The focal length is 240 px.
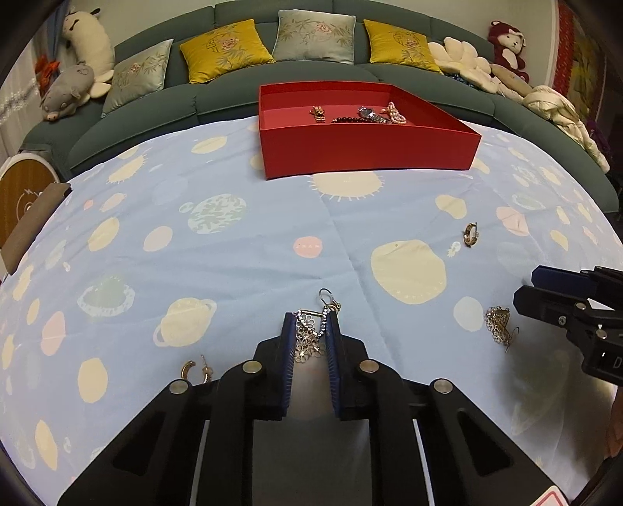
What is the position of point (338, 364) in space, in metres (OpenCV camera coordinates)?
(0.010, 0.038, 0.083)

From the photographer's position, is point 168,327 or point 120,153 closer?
point 168,327

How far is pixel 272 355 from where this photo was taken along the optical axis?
89 mm

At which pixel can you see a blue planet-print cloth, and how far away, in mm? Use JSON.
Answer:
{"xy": [234, 265], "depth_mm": 152}

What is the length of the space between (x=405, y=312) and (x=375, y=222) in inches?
2.91

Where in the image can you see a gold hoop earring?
(470, 234)

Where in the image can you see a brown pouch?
(31, 226)

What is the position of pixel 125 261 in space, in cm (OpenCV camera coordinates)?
(-15.4, 0.0, 15.5)

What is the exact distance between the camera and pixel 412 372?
10.8 centimetres

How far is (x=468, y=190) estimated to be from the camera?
206mm

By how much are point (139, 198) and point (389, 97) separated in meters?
0.431

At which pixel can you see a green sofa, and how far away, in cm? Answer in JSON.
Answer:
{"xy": [195, 97], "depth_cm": 65.8}

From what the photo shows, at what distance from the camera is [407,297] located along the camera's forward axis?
135 millimetres

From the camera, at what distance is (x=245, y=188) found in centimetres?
20.3

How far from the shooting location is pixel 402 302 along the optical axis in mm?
133

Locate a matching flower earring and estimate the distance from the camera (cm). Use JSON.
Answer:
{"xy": [498, 323], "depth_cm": 11.9}

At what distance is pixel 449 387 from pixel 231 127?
38.2 cm

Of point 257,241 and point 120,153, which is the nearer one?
point 257,241

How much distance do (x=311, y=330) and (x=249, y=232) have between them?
0.086 metres

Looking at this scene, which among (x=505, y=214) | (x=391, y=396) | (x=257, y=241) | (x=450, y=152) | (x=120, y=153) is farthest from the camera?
(x=120, y=153)

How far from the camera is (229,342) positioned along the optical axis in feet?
0.393

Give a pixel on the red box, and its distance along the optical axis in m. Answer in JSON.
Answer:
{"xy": [370, 152], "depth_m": 0.203}

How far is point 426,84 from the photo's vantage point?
74.0cm
